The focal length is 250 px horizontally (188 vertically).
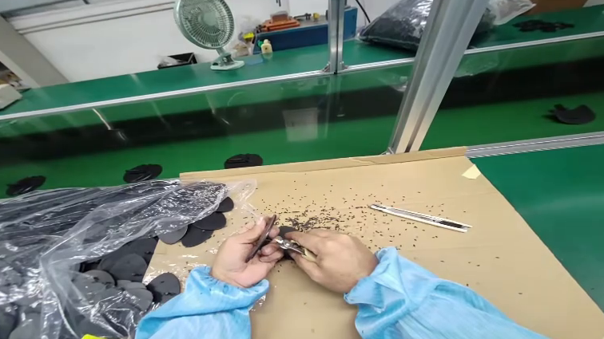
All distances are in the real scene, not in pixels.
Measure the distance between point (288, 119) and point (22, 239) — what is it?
1250 millimetres

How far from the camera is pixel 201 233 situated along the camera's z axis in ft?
1.292

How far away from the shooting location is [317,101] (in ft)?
5.418

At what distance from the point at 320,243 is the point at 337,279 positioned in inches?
2.06

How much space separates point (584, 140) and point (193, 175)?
0.728 metres

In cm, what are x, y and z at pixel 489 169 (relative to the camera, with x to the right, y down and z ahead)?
(32.3, 0.2, 47.1)

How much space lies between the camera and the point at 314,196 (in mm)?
447

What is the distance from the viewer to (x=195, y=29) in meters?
0.974

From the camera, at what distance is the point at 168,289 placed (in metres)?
0.317

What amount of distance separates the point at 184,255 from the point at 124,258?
8.9 centimetres

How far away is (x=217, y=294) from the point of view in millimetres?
229

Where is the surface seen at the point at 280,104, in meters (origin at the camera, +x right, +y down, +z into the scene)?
(-0.128, -0.471, 1.462)

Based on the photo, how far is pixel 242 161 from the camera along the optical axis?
558 millimetres

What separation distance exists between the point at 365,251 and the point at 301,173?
25.4 cm

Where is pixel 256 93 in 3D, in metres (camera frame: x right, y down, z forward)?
(-0.235, -0.504, 1.340)

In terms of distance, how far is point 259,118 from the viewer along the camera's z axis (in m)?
1.474

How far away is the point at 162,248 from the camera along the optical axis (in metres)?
0.370
